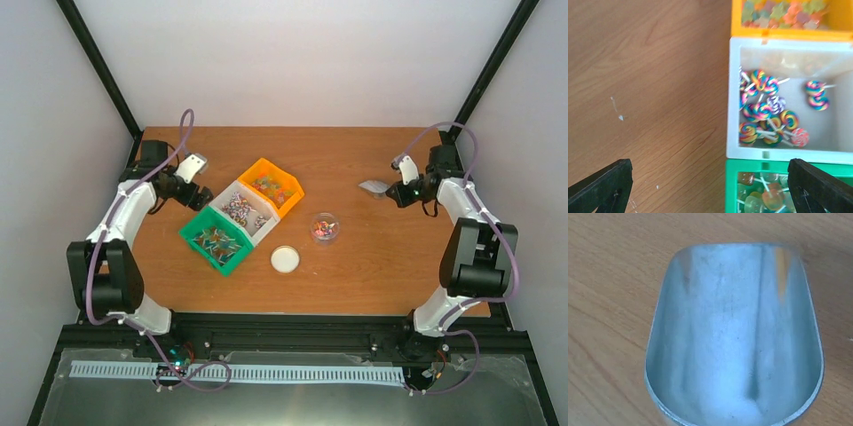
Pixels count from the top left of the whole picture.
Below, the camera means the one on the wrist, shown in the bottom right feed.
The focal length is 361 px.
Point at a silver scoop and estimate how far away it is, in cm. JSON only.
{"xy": [734, 343], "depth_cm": 13.8}
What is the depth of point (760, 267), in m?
0.156
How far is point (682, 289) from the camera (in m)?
0.149
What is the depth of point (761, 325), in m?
0.142
